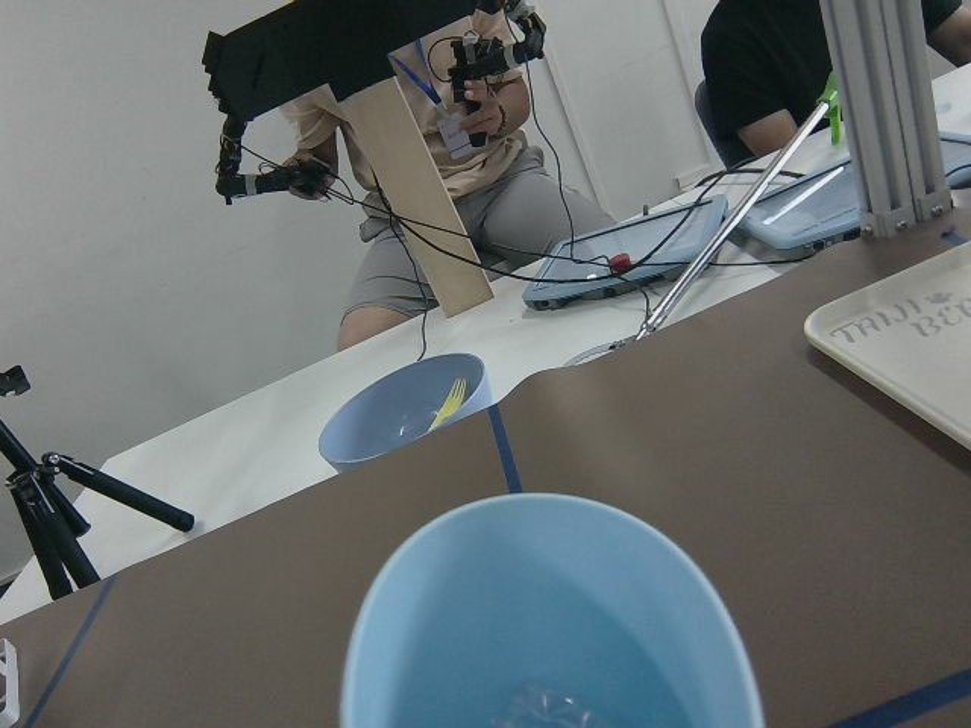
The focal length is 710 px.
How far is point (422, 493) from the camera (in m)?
0.57
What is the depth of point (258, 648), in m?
0.48
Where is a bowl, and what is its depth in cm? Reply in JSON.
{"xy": [392, 413], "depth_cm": 82.1}
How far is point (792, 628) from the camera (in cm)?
32.8
